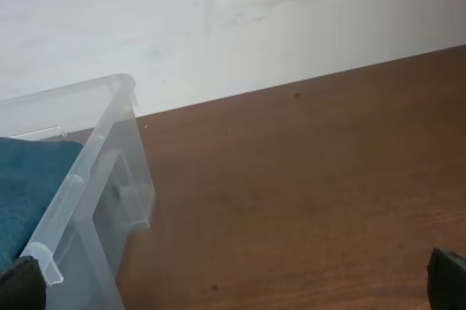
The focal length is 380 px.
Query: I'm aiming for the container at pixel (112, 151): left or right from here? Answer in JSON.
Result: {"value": "left"}
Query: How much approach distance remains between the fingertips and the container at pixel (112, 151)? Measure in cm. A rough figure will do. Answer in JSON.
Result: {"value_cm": 21}
